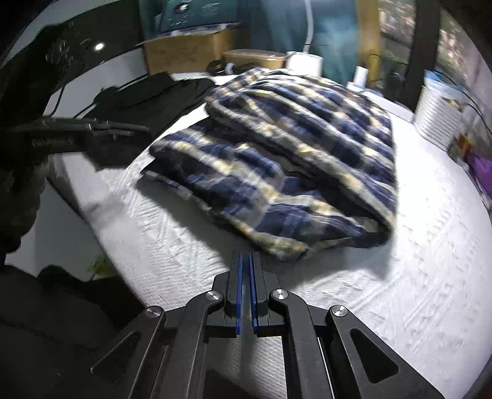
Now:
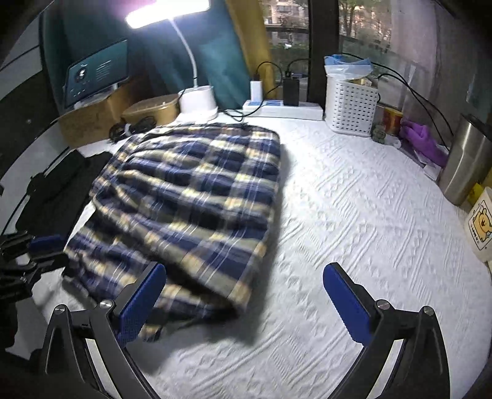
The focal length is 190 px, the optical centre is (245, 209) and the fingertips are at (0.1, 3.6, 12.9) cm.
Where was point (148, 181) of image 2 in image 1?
[290, 105]
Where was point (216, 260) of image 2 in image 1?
[368, 187]
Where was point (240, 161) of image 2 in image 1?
[366, 123]
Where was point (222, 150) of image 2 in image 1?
[354, 109]
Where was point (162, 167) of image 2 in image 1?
[303, 99]
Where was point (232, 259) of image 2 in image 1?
[378, 192]
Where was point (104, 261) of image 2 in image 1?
[228, 159]
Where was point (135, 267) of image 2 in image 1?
[276, 178]
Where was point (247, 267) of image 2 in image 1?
[391, 201]
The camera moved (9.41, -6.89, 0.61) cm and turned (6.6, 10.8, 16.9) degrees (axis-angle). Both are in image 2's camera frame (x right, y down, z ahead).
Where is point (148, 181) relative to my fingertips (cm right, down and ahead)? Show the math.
Same point in image 1: (290, 105)
Lens distortion: too large to triangulate
Estimated depth ≈ 19.9 cm
Right of the camera ≈ -11.3 cm
Down from the camera ≈ -3.2 cm
From the fingertips = (right, down, depth) − fingertips = (-11.3, -3.2, 19.9) − (0.1, 3.6, 12.9) = (-11.4, -6.8, 7.0) cm
Between the fingers? no
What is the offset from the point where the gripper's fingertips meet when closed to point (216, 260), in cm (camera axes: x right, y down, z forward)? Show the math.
Same point in image 1: (368, 187)
Lens distortion: too large to triangulate
Estimated depth ≈ 14.7 cm
Right of the camera ≈ -2.3 cm
Down from the camera ≈ 4.1 cm
From the fingertips = (right, down, depth) − fingertips = (-2.3, 4.1, 14.7) − (0.1, 3.6, 12.9) = (-2.4, 0.5, 1.8) cm
Between the fingers? no
